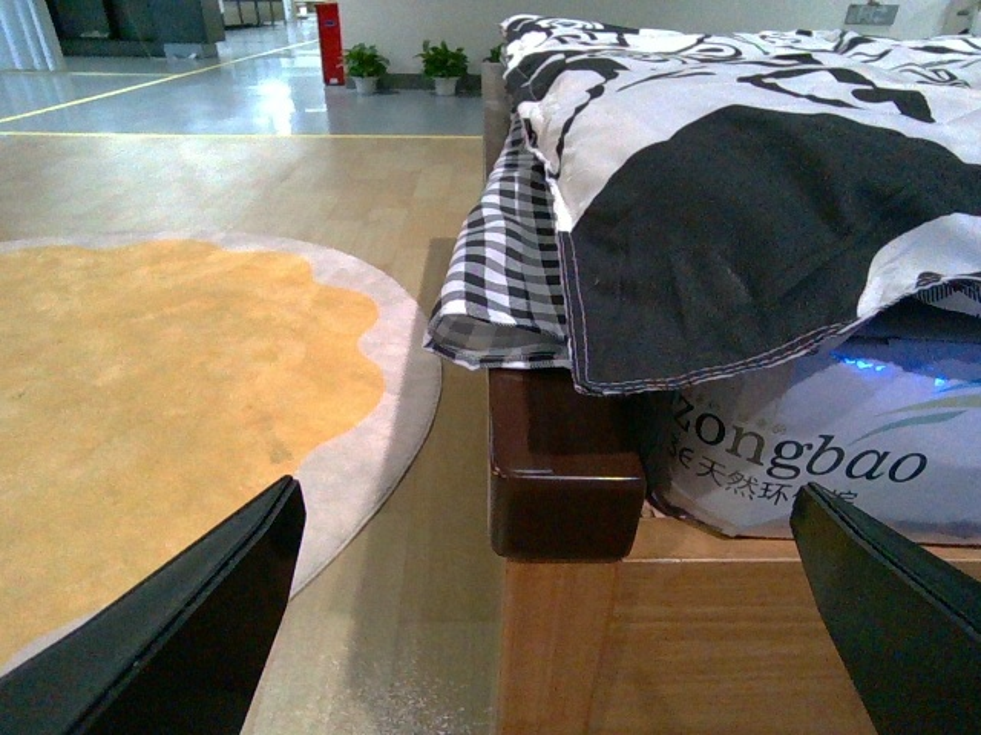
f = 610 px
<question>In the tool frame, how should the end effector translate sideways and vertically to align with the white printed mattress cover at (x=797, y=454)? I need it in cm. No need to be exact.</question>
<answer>The gripper should go 9 cm right and 5 cm down.</answer>
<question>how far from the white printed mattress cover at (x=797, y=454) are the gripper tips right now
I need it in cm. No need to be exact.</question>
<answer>Estimated at 12 cm.</answer>
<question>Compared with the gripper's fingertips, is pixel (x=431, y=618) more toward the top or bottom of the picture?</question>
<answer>Pixel (x=431, y=618) is closer to the bottom edge than the gripper's fingertips.</answer>
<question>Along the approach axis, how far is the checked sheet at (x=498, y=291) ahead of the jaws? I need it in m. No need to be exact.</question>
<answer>About 0.17 m.</answer>
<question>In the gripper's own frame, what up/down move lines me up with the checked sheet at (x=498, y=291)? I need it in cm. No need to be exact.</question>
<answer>The up/down offset of the checked sheet at (x=498, y=291) from the tool axis, in gripper coordinates, is 3 cm down.</answer>
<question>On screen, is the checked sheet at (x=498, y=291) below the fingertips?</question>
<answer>No.</answer>
